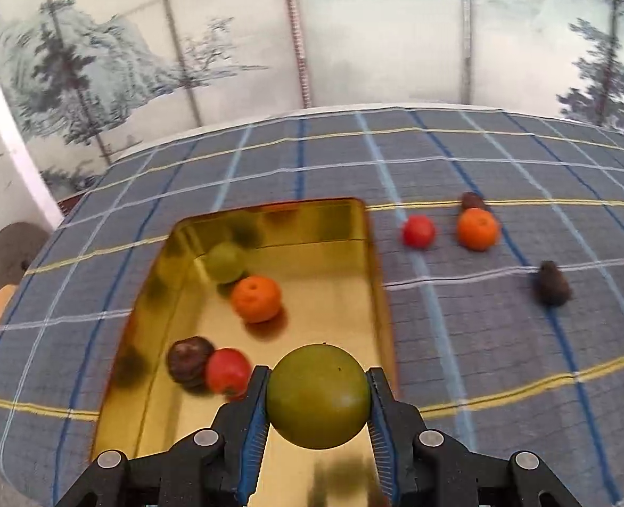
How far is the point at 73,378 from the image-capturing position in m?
0.229

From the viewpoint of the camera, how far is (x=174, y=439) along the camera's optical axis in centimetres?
18.6

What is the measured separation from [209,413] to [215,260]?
12.6cm

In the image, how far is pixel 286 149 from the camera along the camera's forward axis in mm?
493

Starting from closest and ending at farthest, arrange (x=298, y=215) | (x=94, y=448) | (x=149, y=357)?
(x=94, y=448) → (x=149, y=357) → (x=298, y=215)

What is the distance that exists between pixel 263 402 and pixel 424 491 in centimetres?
5.8

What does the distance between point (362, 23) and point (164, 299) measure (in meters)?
0.898

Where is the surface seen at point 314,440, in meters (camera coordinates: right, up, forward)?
(0.001, -0.059, 0.092)

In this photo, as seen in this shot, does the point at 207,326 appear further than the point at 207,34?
No

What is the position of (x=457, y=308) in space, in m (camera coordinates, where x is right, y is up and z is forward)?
(0.115, -0.041, 0.238)

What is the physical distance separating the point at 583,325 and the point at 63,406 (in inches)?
18.28

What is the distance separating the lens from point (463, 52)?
77.9 cm

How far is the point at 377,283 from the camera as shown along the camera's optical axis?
0.731 ft

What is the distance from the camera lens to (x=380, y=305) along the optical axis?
0.711ft

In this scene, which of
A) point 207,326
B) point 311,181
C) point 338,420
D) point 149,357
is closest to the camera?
point 338,420

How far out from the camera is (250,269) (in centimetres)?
29.9

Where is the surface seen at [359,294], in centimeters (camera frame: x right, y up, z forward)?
(3.9, -3.3, 26.1)

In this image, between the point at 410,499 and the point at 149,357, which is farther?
the point at 149,357

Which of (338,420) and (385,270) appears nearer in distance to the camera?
(338,420)

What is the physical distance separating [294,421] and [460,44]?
105.7 centimetres

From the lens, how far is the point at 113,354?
9.70 inches

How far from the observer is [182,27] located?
0.892 m

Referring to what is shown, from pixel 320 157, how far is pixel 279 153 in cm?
6.9
